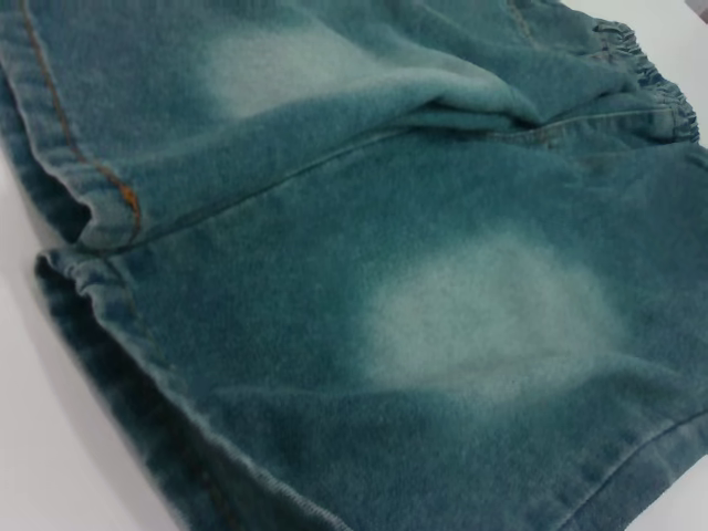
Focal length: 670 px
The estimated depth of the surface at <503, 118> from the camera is 38.7 centimetres.
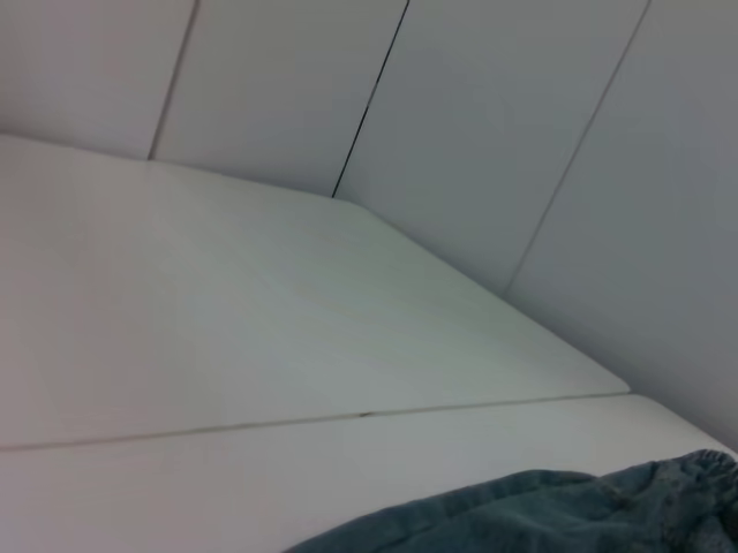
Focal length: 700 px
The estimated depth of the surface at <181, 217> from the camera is 79.5 centimetres.
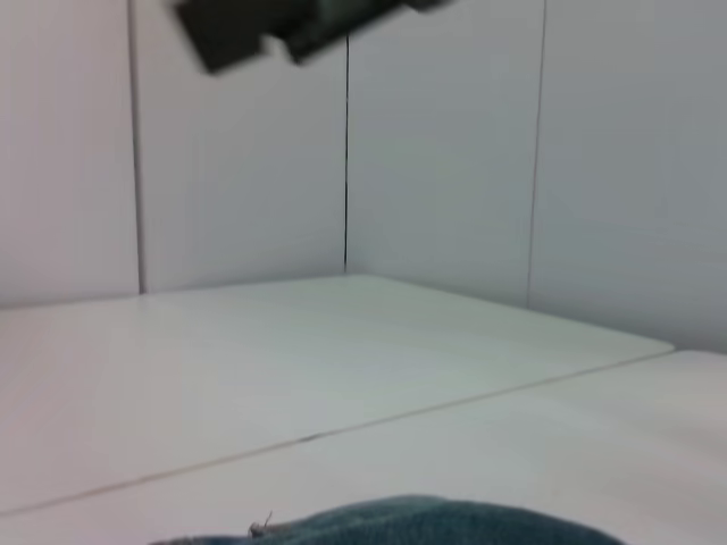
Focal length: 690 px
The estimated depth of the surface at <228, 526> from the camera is 34.8 centimetres.
